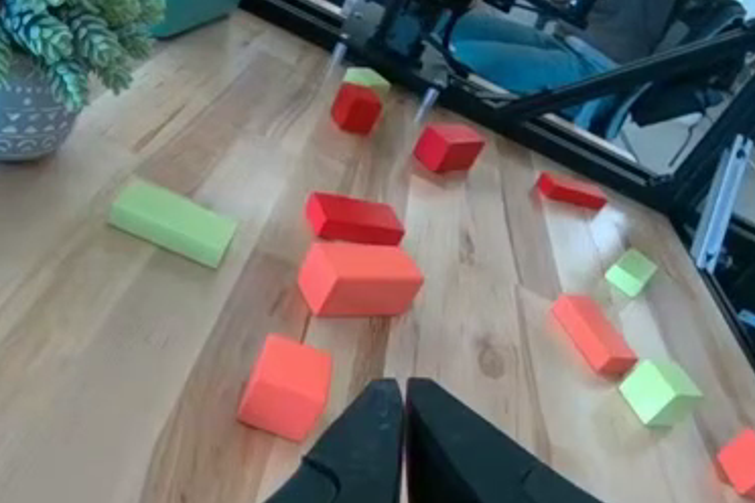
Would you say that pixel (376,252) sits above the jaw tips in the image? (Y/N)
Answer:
Y
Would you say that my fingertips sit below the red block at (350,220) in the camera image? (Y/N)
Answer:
Y
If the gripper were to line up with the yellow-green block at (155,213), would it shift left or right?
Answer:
left
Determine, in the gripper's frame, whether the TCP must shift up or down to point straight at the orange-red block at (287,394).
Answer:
down
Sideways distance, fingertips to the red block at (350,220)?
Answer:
left 0.5 inches
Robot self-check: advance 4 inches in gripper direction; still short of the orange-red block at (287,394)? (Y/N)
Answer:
Y
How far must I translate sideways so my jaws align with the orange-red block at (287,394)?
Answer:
left 1.4 inches
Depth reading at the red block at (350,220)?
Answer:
16.6 inches
